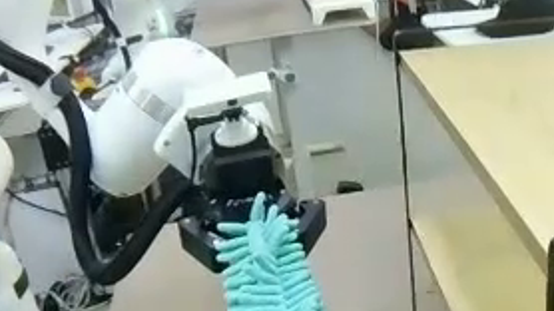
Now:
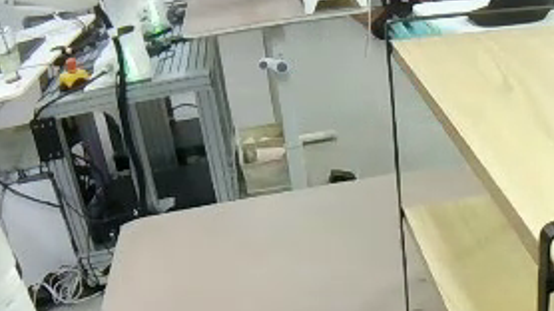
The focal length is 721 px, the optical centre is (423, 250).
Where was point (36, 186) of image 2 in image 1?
[43, 194]
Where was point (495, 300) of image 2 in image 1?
out of view
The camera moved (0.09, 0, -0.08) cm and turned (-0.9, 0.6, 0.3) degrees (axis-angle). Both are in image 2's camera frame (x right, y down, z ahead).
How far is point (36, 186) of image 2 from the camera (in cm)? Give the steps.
Match in image 1: (43, 194)
Lens distortion: too large to triangulate
Depth ≈ 235.7 cm
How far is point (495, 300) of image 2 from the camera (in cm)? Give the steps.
Match in image 1: out of view, so can't triangulate
Depth ≈ 60.8 cm
